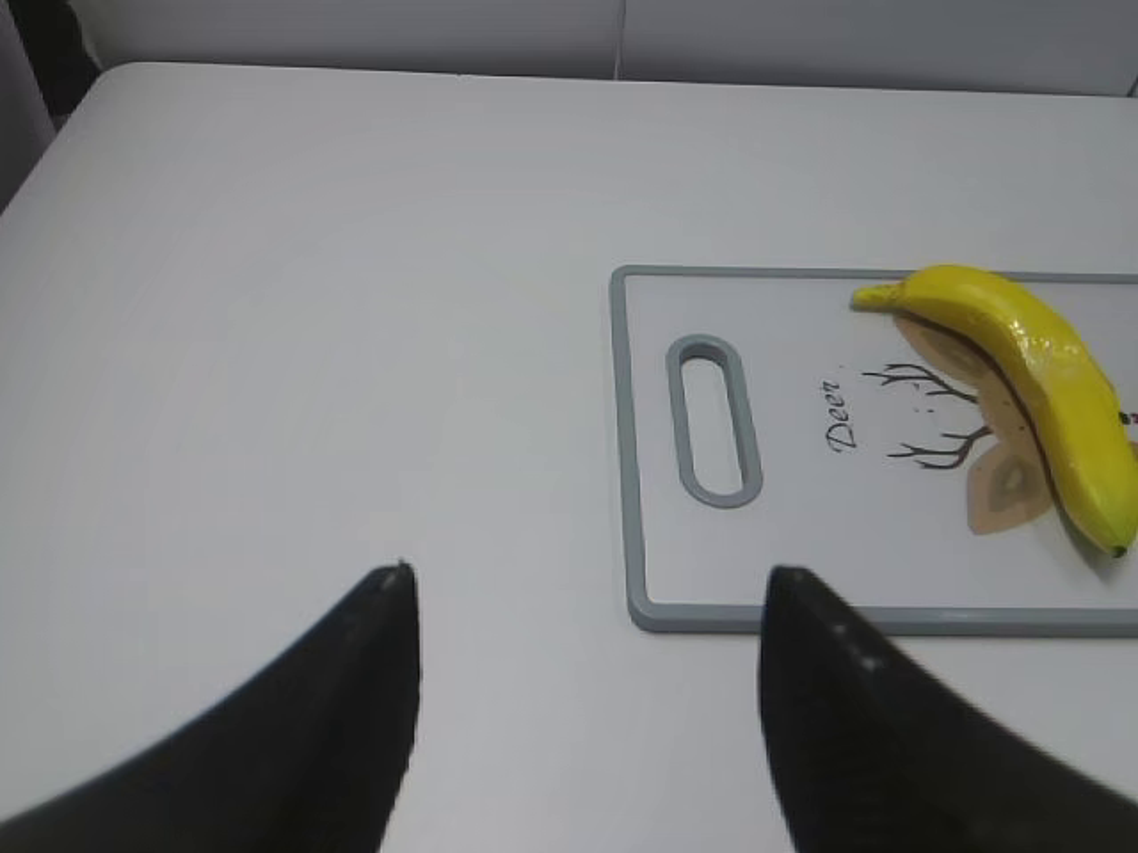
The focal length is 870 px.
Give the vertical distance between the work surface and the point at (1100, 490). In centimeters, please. 3.0
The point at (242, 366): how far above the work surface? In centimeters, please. 0.0
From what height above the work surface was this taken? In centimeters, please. 34.3
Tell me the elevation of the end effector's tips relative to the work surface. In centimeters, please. 23.2
